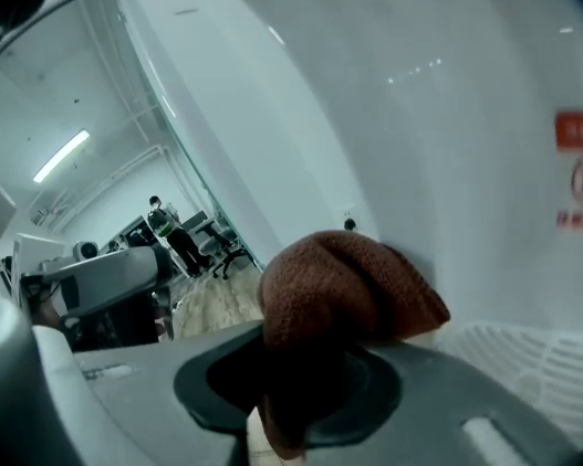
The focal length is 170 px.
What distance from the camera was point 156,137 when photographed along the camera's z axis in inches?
116.86

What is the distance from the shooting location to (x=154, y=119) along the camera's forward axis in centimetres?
273.1

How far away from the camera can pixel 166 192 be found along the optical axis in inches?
134.53

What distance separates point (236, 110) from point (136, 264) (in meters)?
0.51

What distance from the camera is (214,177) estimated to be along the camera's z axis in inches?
17.33

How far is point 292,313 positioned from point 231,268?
86.79 inches

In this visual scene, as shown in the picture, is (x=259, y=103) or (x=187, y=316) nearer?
(x=259, y=103)

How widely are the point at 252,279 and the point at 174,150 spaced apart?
391.4cm

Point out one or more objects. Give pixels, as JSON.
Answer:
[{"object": "cloth", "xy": [341, 286]}]

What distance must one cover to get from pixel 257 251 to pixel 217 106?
45.3 centimetres

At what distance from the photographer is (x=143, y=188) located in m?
3.16

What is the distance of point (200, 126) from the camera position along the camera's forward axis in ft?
1.27

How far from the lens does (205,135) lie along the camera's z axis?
39.7cm

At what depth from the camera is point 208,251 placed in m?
1.88

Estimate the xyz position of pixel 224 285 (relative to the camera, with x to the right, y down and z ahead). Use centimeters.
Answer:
(-75.5, 58.5, 174.2)

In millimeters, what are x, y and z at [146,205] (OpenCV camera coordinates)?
(-3441, -670, 3223)
